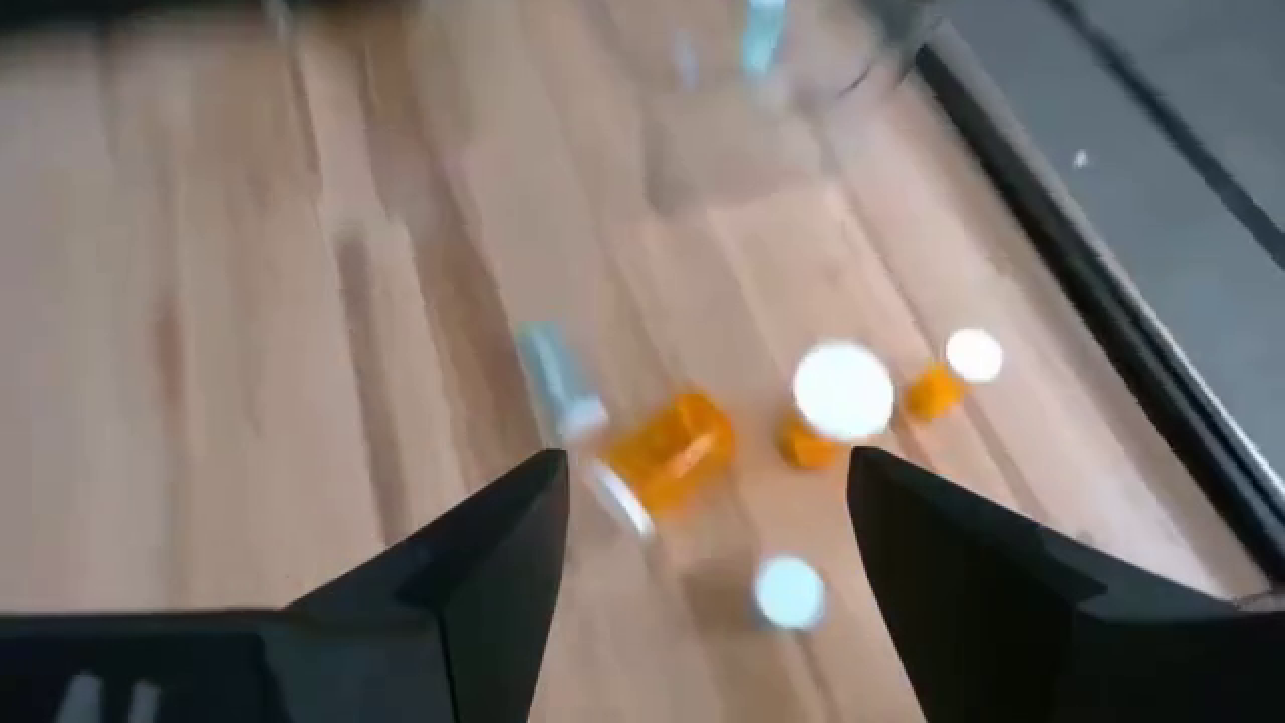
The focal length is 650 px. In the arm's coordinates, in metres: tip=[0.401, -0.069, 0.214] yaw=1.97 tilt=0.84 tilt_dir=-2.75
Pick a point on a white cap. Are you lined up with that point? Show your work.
White cap: pixel (846, 392)
Going straight down, the gripper lands at: (672, 614)
Error right in the picture ≈ 0.075 m
Error up in the picture ≈ 0.085 m
Picture right, in the arm's axes = (cos(yaw), sin(yaw)) = (cos(1.97), sin(1.97)) = (-0.389, 0.921)
Picture up, in the arm's axes = (-sin(yaw), cos(yaw)) = (-0.921, -0.389)
Move = error right · picture right + error up · picture up = 0.075 · (-0.389, 0.921) + 0.085 · (-0.921, -0.389) = (-0.107, 0.036) m
Target = tip + move = (0.401, -0.069) + (-0.107, 0.036) = (0.294, -0.033) m
Distance to move = √((-0.107)² + 0.036²) = 0.113 m
Lined up (within 0.02 m)? 0.113 ≥ 0.02, so no
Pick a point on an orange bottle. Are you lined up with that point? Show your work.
Orange bottle: pixel (663, 460)
Going straight down, the gripper lands at: (672, 614)
Error right in the picture ≈ -0.004 m
Error up in the picture ≈ 0.067 m
Picture right, in the arm's axes = (cos(yaw), sin(yaw)) = (cos(1.97), sin(1.97)) = (-0.389, 0.921)
Picture up, in the arm's axes = (-sin(yaw), cos(yaw)) = (-0.921, -0.389)
Move = error right · picture right + error up · picture up = -0.004 · (-0.389, 0.921) + 0.067 · (-0.921, -0.389) = (-0.060, -0.030) m
Target = tip + move = (0.401, -0.069) + (-0.060, -0.030) = (0.341, -0.099) m
Distance to move = √((-0.060)² + (-0.030)²) = 0.067 m
Lined up (within 0.02 m)? 0.067 ≥ 0.02, so no
